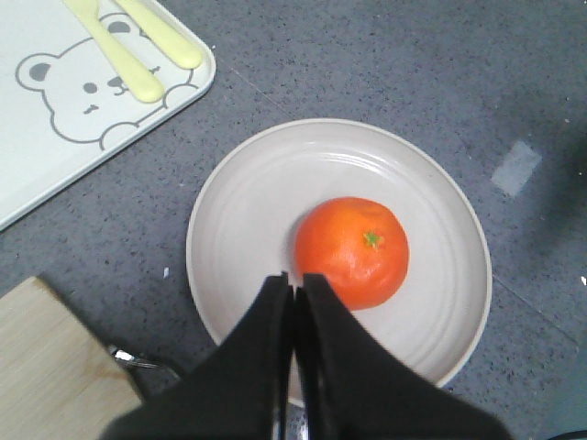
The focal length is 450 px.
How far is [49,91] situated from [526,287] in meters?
0.374

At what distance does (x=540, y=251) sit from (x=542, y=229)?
0.019 meters

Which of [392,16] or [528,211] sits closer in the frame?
[528,211]

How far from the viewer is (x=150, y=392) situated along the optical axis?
25.7cm

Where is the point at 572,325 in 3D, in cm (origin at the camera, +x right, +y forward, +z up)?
(19.7, 32.0, -8.9)

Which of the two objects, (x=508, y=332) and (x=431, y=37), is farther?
(x=431, y=37)

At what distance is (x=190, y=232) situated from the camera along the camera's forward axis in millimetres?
277

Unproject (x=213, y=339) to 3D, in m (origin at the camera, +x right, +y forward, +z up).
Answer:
(-0.050, 0.279, -0.086)

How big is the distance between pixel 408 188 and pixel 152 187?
0.616 feet

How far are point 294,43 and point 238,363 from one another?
0.357m

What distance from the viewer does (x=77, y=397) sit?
24.0cm

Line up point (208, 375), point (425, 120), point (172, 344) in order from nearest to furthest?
point (208, 375) → point (172, 344) → point (425, 120)

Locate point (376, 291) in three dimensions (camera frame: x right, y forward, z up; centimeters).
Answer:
(4.7, 26.0, -5.3)

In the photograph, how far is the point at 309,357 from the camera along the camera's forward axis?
0.098 meters

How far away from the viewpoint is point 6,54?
1.108ft

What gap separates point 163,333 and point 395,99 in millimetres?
260

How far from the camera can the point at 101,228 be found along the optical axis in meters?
0.297

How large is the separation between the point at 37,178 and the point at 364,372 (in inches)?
11.55

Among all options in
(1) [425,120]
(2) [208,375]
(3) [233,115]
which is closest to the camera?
(2) [208,375]

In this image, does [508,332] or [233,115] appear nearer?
[508,332]

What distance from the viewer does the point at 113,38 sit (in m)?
0.353

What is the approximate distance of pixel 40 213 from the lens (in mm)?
295

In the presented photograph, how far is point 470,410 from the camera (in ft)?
0.204
